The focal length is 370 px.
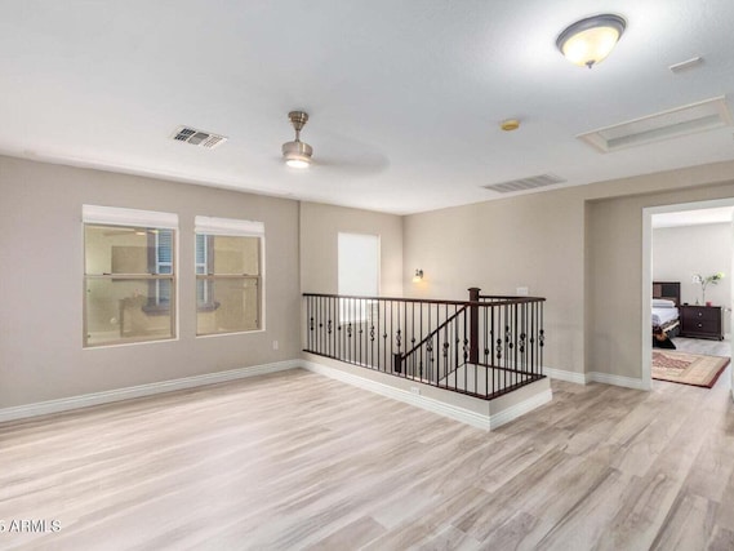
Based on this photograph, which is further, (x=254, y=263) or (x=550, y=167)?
(x=254, y=263)

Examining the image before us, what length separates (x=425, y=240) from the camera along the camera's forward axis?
22.0ft

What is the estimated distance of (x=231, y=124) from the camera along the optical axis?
2902mm

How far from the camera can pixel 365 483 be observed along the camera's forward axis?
2.52 metres

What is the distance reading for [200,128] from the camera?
2990 millimetres

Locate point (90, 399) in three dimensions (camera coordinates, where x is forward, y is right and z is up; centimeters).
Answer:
(413, -294, -132)

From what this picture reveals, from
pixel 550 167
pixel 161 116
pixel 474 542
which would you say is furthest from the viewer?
pixel 550 167

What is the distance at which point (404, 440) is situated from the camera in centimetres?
314

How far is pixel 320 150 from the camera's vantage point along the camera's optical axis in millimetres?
3456

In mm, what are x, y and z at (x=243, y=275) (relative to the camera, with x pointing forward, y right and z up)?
(5294, -1717, 1)

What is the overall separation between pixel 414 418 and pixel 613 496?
67.1 inches

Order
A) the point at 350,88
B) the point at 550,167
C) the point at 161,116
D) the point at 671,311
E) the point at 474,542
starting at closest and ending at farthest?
the point at 474,542
the point at 350,88
the point at 161,116
the point at 550,167
the point at 671,311

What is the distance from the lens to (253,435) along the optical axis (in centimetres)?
330

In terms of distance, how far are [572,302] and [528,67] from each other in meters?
3.59

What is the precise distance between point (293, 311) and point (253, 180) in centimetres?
204

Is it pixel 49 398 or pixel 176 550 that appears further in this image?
pixel 49 398

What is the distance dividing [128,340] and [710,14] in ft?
17.9

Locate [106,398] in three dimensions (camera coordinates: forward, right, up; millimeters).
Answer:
(4211, -2839, -1339)

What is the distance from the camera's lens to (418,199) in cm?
562

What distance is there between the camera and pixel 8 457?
299 centimetres

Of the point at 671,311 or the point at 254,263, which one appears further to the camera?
the point at 671,311

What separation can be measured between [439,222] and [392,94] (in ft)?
13.9

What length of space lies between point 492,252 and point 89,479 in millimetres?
5171
